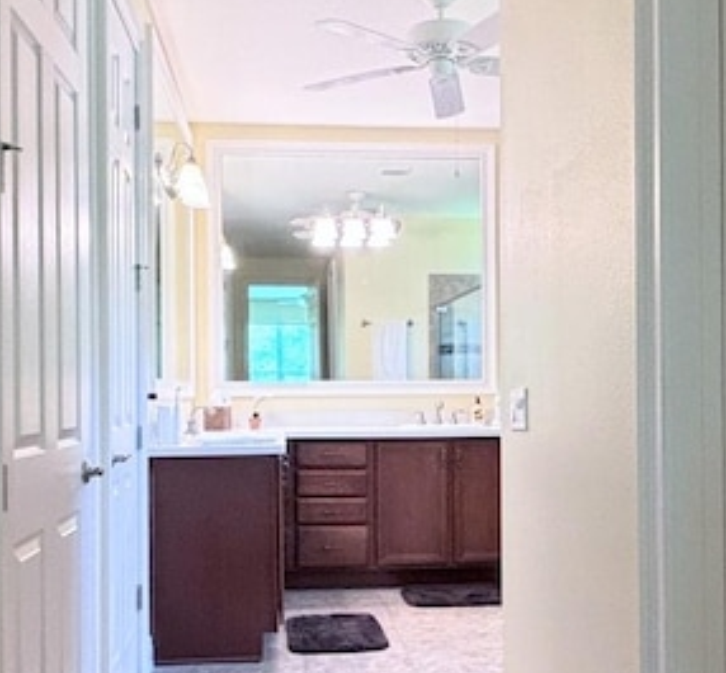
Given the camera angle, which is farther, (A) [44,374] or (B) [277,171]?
(B) [277,171]

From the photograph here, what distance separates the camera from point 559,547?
1.94 metres

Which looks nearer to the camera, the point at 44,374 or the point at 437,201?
the point at 44,374

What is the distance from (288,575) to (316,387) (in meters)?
1.09

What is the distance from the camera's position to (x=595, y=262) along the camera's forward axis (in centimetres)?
173

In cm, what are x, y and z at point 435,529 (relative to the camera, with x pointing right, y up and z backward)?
(39, -103, -520)

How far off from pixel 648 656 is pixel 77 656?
1.44m

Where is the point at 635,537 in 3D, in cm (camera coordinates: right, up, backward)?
(42, -31, -149)

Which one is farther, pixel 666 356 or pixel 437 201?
pixel 437 201

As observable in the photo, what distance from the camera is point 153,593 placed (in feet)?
12.0

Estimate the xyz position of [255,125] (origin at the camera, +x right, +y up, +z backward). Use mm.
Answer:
(-586, 1139, -5702)

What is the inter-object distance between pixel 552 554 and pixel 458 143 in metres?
4.09

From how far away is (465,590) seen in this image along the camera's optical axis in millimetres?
5092

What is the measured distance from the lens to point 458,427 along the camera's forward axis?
5296mm

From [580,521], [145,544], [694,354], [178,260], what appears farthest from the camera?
[178,260]

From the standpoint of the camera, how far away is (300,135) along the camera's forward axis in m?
5.74

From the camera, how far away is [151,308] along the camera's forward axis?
3693mm

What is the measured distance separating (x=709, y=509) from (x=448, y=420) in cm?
431

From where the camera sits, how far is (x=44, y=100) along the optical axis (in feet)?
6.79

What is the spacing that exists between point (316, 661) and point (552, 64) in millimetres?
2498

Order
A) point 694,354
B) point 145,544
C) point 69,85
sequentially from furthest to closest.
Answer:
point 145,544
point 69,85
point 694,354

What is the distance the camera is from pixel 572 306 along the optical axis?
73.7 inches

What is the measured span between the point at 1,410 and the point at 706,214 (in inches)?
44.2
